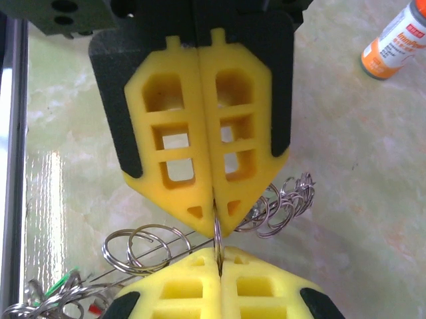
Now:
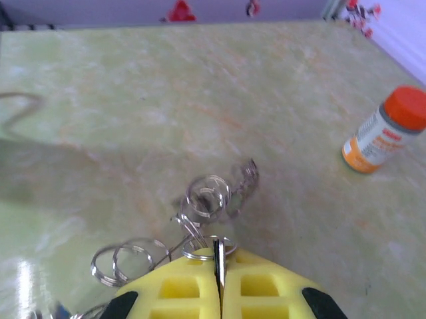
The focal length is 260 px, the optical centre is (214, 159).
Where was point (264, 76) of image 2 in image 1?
out of view
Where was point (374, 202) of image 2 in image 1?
[380, 104]
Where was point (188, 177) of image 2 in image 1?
hidden
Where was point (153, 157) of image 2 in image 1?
hidden
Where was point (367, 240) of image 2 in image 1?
[365, 132]
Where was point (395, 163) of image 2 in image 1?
[411, 75]
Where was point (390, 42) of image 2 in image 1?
out of view
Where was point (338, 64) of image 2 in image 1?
out of view
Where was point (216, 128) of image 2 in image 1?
hidden
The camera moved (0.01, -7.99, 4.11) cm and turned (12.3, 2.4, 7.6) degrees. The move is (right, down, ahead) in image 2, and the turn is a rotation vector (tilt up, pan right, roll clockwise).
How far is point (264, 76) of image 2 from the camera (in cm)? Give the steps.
Same point in image 1: out of view, so can't triangulate
Estimated depth ~ 43.7 cm
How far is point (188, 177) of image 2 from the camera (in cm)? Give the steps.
Same point in image 1: hidden, so can't triangulate
Estimated depth ~ 30.0 cm
